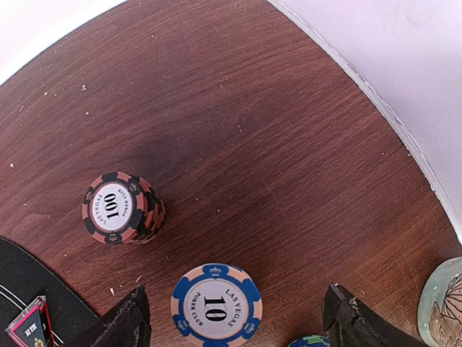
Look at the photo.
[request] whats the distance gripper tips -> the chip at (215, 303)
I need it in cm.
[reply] around 1.0 centimeters
